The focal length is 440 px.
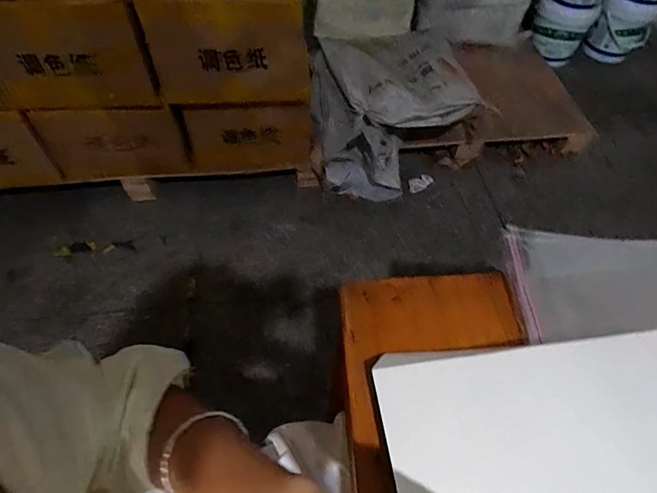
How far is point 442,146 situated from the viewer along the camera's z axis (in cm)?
154.8

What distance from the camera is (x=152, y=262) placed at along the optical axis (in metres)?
1.40

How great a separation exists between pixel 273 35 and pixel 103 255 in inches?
33.13

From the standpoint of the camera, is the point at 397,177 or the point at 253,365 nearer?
the point at 253,365

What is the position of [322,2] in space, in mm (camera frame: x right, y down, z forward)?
(-24, -910, 1635)

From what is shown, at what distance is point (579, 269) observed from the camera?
0.51 metres

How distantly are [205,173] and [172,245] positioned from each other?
277 millimetres

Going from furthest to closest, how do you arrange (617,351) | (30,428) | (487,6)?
(487,6) > (617,351) > (30,428)

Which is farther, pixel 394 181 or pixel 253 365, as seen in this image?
pixel 394 181

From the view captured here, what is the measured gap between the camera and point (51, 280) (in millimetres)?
1299

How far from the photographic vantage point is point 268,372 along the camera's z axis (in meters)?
1.25

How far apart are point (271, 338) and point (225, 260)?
1.238ft

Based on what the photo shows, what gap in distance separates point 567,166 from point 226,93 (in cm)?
132.6

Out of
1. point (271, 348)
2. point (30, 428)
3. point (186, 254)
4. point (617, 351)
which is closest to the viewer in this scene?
point (30, 428)

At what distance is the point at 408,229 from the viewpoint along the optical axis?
1.66 metres

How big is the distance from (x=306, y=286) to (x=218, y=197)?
1.577 feet

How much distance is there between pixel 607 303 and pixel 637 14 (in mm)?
2076

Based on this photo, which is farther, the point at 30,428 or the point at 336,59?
the point at 336,59

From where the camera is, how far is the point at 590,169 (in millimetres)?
1733

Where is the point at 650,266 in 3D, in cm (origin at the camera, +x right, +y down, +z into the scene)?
(38.0, 2.3, 51.8)

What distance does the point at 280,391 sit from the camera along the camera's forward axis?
4.095 feet

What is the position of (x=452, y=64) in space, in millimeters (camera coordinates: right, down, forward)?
(423, -623, 1497)

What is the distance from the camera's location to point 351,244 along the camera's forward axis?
1669 millimetres
